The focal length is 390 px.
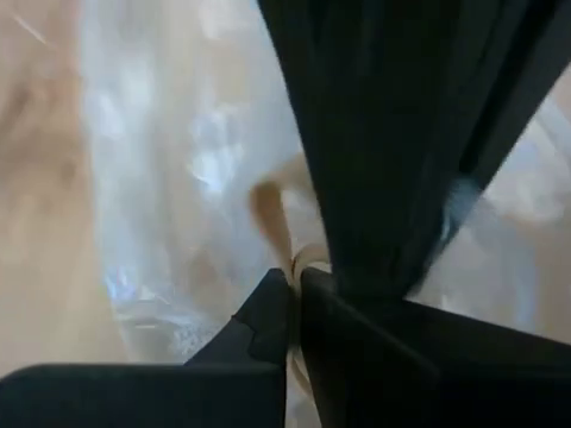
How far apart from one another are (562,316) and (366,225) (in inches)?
4.87

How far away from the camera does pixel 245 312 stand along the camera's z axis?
0.076 meters

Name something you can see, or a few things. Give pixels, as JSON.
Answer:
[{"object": "tan rubber band", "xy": [280, 232]}]

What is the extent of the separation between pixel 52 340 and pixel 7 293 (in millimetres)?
21

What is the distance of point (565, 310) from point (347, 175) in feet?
0.430

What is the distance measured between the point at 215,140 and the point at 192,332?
7.0cm

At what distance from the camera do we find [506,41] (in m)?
0.050

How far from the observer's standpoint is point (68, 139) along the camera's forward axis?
13.5cm

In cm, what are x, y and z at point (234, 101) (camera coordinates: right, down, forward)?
(-2.0, -4.5, 15.2)

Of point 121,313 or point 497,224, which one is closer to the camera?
point 121,313

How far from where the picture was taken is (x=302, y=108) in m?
0.064

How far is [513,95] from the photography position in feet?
0.183

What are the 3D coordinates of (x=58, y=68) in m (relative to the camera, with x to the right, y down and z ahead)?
(-0.090, -0.058, 0.145)

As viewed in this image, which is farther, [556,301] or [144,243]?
[556,301]

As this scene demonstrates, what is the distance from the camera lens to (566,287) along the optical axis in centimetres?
15.1

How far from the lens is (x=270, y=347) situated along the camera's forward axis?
62mm

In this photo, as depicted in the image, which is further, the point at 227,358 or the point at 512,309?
the point at 512,309

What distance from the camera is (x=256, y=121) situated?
150 millimetres
